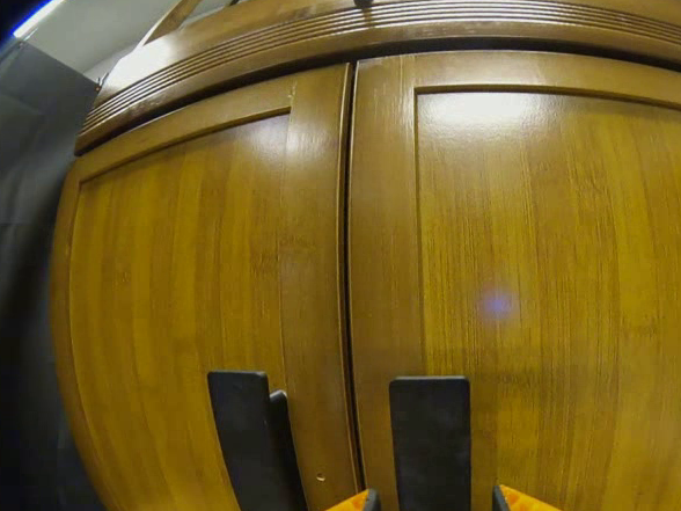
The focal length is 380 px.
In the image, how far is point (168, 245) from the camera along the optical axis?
23.2 cm

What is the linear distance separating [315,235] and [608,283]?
0.146 m

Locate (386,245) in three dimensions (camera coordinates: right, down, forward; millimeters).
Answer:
(22, -6, 178)

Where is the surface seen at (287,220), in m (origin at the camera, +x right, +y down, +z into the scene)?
(-0.028, -0.021, 0.197)

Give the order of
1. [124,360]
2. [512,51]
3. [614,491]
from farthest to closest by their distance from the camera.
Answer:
[124,360], [512,51], [614,491]

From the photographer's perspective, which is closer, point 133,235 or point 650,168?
point 650,168

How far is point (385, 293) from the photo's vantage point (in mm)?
175

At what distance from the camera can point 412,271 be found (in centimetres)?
17.3

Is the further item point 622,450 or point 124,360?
point 124,360

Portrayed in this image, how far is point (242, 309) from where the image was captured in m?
0.204

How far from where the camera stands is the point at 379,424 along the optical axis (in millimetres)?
164

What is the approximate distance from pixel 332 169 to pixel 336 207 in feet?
0.079

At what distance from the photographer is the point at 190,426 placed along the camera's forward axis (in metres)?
0.213

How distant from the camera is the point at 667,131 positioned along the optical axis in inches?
5.37

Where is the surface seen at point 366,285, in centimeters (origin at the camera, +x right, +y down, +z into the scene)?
(1.2, 1.6, 17.8)

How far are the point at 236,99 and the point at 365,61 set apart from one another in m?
0.088

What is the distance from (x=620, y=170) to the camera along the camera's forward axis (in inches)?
5.70

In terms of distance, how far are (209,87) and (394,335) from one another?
223 mm

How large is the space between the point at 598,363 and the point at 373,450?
0.401 feet

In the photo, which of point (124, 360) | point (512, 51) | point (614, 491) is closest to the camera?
point (614, 491)

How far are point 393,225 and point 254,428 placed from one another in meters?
0.131

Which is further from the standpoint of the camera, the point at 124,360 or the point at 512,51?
the point at 124,360

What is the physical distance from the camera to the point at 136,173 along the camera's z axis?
0.253 m
